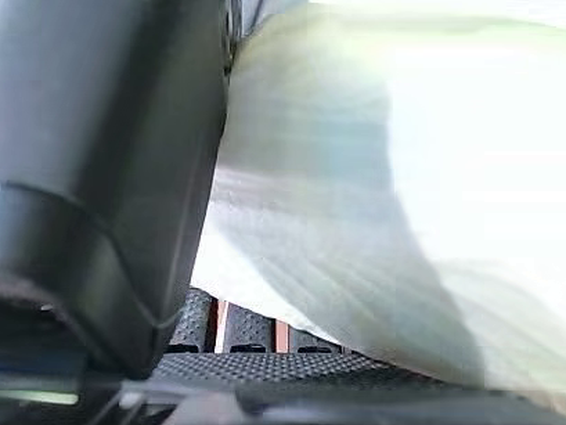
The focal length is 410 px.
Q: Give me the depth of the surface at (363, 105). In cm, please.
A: 8.5 cm.
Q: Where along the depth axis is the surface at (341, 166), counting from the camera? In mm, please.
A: 85 mm.
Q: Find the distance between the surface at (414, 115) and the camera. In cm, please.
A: 8.4 cm.
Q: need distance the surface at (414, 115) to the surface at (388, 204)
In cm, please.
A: 1.8 cm.
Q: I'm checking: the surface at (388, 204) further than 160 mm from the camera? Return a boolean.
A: False
